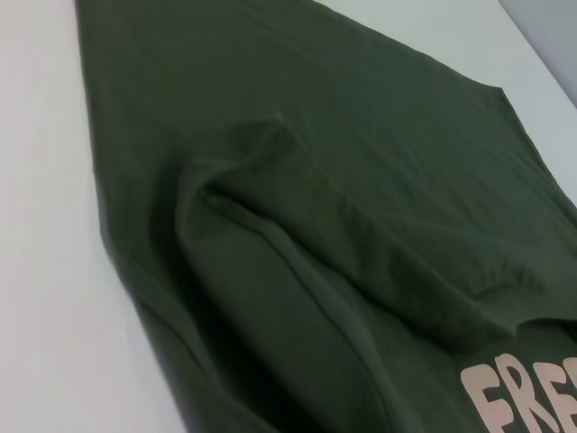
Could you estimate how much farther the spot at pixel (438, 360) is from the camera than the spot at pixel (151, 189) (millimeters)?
approximately 53 millimetres
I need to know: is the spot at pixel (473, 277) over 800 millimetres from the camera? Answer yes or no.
no
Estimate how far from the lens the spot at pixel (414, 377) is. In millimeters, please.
approximately 273 millimetres
